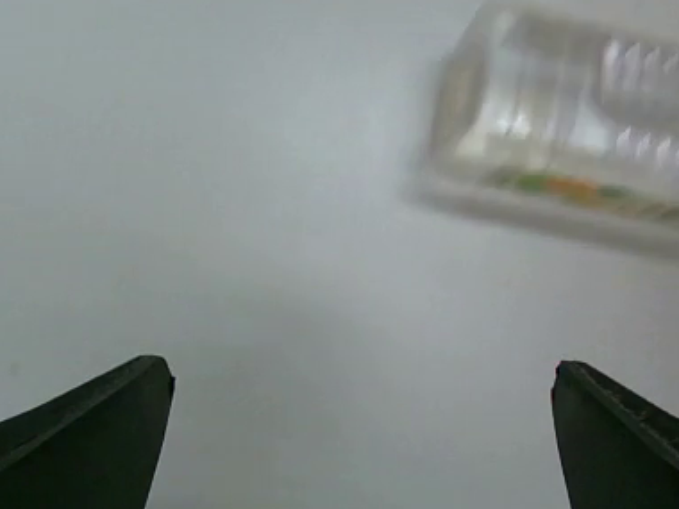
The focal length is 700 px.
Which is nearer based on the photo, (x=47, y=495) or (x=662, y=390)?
(x=47, y=495)

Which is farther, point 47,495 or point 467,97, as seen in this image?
point 467,97

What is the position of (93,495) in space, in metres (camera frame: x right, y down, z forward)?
(-0.040, 0.040, 0.115)

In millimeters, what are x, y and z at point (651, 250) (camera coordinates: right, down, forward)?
(191, -2, 418)

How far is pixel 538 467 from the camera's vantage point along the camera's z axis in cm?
40.2

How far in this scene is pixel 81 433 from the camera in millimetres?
111

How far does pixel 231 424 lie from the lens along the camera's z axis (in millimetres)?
391

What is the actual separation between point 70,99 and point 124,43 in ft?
0.141

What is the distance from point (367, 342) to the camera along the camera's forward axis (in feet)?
1.314

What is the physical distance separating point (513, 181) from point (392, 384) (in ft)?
0.448

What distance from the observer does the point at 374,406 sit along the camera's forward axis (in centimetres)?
39.7

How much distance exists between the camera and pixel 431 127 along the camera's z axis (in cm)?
41.5

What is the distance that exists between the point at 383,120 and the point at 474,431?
0.189 meters

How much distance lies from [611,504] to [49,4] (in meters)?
0.403

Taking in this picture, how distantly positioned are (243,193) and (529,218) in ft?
0.551

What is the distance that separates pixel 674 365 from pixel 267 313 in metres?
0.248

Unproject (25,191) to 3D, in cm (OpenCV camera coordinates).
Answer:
(-17.1, -3.4, 39.5)

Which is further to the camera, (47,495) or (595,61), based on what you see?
(595,61)

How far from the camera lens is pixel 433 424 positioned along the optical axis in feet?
1.309

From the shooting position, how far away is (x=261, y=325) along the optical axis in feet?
1.302

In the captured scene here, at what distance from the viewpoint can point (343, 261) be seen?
40.4 centimetres
